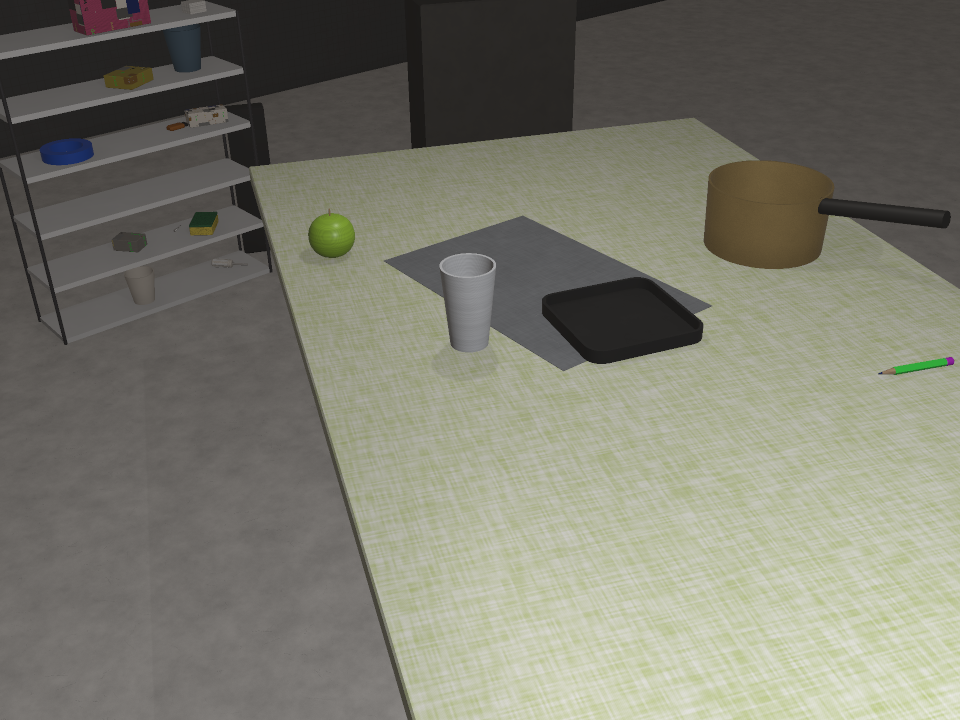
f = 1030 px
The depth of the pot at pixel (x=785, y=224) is 1.37 metres.
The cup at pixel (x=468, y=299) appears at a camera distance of 1.18 metres.
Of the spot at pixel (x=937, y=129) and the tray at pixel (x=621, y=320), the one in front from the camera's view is the tray at pixel (x=621, y=320).
